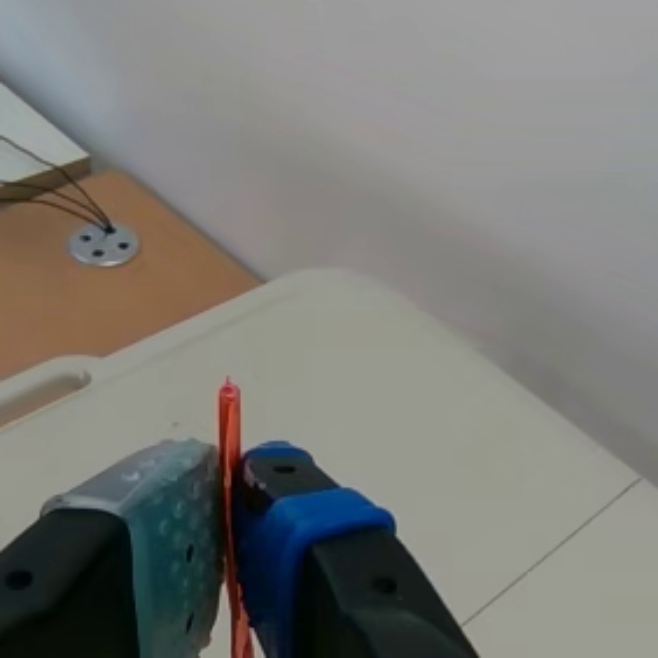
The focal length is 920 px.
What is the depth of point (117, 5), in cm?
94.8
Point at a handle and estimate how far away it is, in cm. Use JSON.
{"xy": [47, 383], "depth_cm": 56.4}
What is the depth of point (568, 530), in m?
0.53
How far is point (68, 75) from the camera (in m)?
1.08
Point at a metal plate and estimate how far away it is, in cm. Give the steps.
Pixel: (94, 248)
Endpoints: (68, 245), (138, 245)
Size in pixels = 138 - 68 = 70 px
Real size ~ 7.5 cm
Distance from the camera = focal length * real size / size in pixels = 920 * 7.5 / 70 = 98.6 cm
